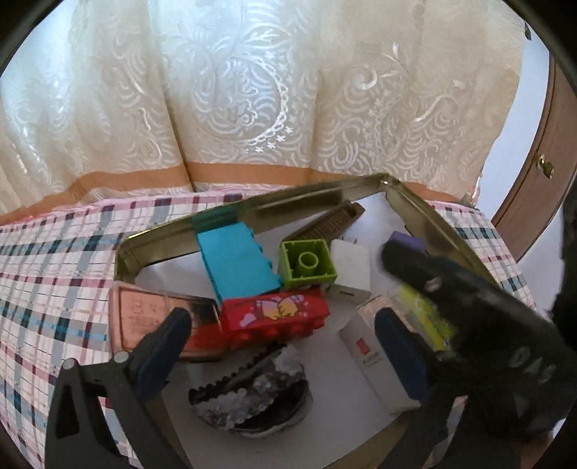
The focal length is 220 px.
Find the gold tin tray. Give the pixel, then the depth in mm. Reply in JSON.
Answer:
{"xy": [325, 195], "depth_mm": 212}

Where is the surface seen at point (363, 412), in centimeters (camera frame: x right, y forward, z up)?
(5.7, 11.4, -11.6)

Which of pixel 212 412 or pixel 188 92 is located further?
pixel 188 92

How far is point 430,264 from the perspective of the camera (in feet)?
0.245

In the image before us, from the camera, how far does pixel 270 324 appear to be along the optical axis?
11.3 centimetres

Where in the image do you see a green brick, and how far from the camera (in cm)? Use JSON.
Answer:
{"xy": [307, 263], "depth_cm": 15.1}

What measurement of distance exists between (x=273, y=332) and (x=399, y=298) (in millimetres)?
97

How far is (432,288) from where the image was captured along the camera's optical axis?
70mm

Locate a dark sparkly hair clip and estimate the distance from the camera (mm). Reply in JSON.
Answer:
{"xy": [252, 393], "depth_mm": 97}

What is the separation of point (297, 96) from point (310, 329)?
203mm

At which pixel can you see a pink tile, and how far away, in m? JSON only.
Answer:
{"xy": [144, 314], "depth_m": 0.096}

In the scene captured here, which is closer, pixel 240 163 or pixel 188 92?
pixel 188 92

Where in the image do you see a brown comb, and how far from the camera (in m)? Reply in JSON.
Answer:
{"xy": [332, 224], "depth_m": 0.207}

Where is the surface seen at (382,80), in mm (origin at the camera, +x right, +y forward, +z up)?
(102, 162, 170)

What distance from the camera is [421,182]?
26.8 centimetres

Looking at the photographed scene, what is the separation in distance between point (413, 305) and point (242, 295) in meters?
0.125

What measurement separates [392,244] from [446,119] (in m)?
0.231

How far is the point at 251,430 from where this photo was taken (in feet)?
0.267

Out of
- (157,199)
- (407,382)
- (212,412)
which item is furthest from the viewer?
(157,199)

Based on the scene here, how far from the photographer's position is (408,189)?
217mm

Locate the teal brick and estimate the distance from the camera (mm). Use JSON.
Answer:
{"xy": [234, 263], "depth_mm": 144}

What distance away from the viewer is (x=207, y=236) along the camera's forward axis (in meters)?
0.156

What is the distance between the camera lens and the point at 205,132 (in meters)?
0.208
